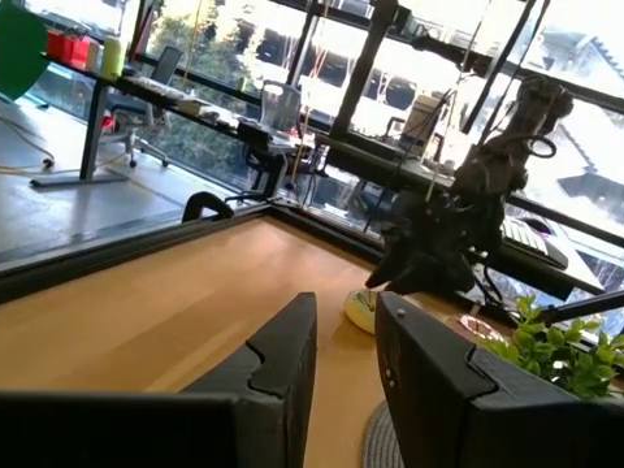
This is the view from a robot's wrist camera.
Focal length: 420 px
Q1. Could you tell me how far apart pixel x=622, y=177 and pixel x=222, y=86 really are? In m, please. Number only.
A1. 2.50

Q2. How much distance separates the camera from pixel x=622, y=177? In m, please. Number only.
A2. 2.31

Q3. Given pixel x=115, y=260 and pixel x=222, y=86, return the one closer to the camera.
A3. pixel x=115, y=260

Q4. How do pixel x=61, y=163 and pixel x=304, y=220 compare, which is closer to the camera?
A4. pixel x=304, y=220

